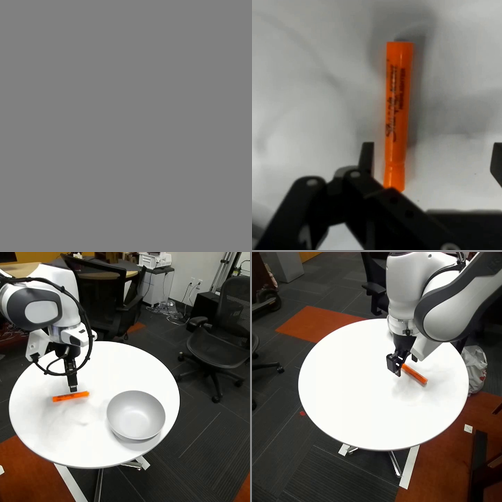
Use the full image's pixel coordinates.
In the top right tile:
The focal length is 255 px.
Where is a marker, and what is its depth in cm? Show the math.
Pixel: (399, 104)
Edge pixels: (385, 116), (408, 117)
Span in pixels = √((408 - 385)² + (117 - 116)²) = 23 px
Real span ≈ 1.7 cm
Distance = focal length · real span / span in pixels = 255 · 1.7 / 23 = 18.8 cm
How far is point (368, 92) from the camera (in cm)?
20.0
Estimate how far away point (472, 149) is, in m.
0.210
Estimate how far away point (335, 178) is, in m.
0.123
